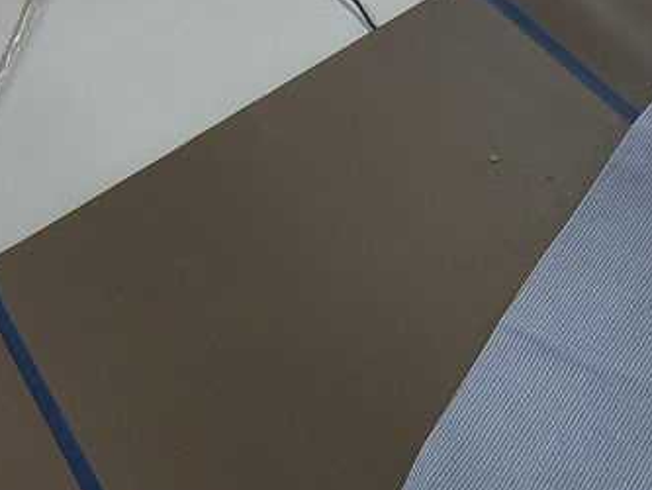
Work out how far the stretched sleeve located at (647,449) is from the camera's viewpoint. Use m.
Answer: 0.462
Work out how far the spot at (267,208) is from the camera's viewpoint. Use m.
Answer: 0.596
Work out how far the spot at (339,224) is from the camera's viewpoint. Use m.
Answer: 0.578
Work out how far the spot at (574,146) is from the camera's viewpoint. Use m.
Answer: 0.578
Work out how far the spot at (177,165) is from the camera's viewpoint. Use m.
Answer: 0.629
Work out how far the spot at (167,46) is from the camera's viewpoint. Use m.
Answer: 0.852
